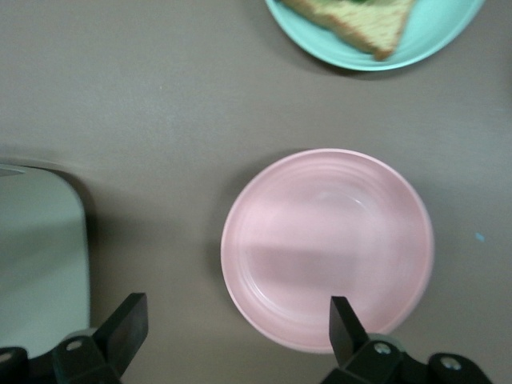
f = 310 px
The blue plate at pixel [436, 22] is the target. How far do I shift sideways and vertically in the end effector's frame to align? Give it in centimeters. You'd move 16.8 cm to the right and 20.6 cm up.
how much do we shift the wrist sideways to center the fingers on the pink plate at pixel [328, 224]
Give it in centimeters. Around 8.0 cm to the right.
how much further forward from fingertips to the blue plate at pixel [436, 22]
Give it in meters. Roughly 0.127 m ahead of the tips.
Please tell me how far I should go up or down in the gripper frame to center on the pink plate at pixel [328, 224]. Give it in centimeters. The gripper should go 2.0 cm up.
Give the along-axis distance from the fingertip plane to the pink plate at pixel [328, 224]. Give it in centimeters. Approx. 14.9 cm.
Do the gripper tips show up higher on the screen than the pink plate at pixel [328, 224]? No.
